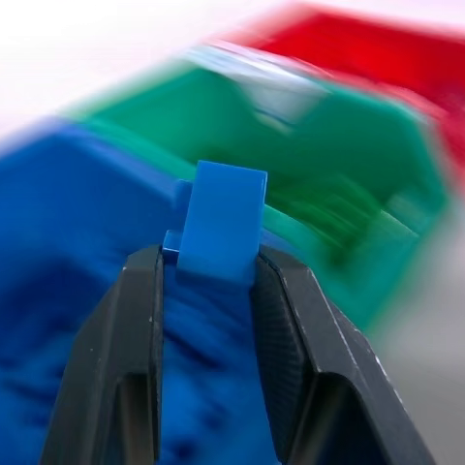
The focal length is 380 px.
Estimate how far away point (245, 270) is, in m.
0.085
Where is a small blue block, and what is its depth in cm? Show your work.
Location: (222, 222)
Endpoints: (187, 213), (262, 230)
Span in pixels = sqrt((262 - 187)^2 + (230 - 213)^2) = 77 px
Actual span: about 1.8 cm
Distance from the camera = focal length * actual span / span in pixels = 380 * 1.8 / 77 = 8.9 cm
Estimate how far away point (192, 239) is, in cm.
9.0
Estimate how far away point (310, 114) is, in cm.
21.9
